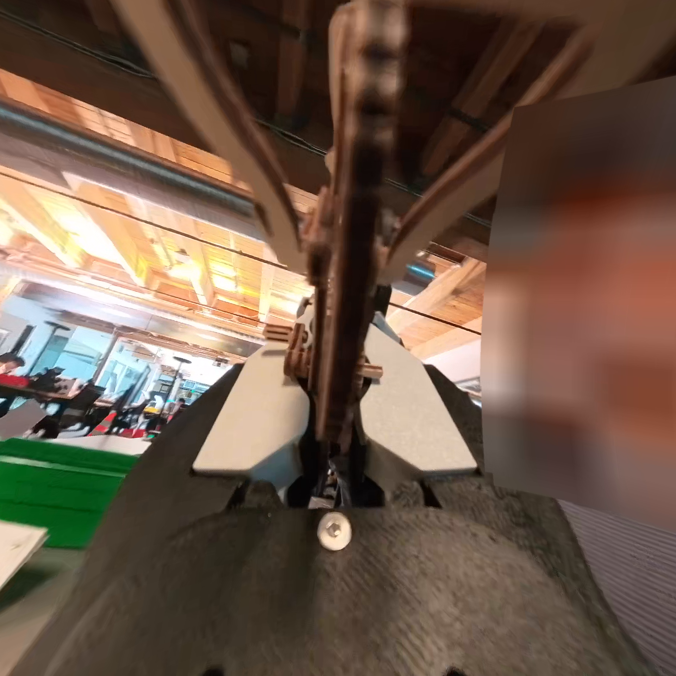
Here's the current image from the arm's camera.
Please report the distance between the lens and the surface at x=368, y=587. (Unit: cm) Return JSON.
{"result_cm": 4.4}
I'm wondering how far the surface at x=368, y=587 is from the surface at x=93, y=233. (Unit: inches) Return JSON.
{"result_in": 268.8}
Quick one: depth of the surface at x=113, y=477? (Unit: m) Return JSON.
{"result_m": 0.430}
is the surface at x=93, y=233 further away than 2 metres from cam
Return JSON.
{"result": true}
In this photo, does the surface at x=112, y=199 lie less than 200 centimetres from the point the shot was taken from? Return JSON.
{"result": false}
